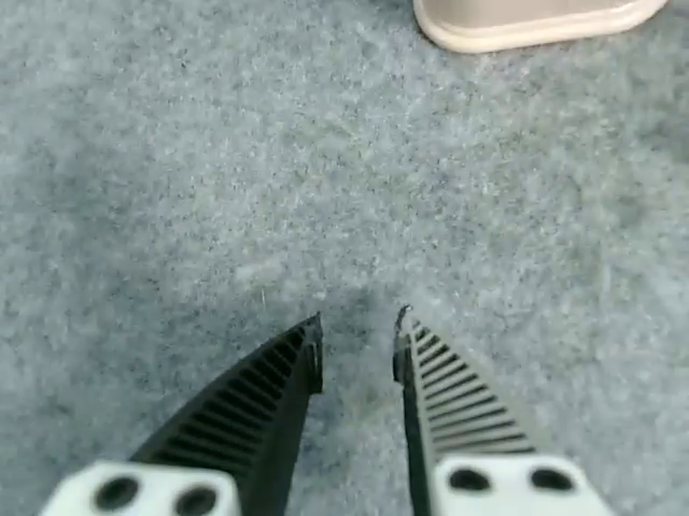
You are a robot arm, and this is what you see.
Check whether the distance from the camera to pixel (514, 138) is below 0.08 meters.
No
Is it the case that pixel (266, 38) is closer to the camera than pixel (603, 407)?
No
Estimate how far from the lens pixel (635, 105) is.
Around 0.134 meters.
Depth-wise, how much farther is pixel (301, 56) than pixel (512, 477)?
Roughly 0.080 meters farther from the camera.
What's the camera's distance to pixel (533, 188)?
Maybe 0.135 meters.
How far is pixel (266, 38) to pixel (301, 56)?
Around 0.014 meters.
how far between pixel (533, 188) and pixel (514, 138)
Estimated: 0.016 meters.
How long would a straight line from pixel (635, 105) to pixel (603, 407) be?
Around 0.082 meters.
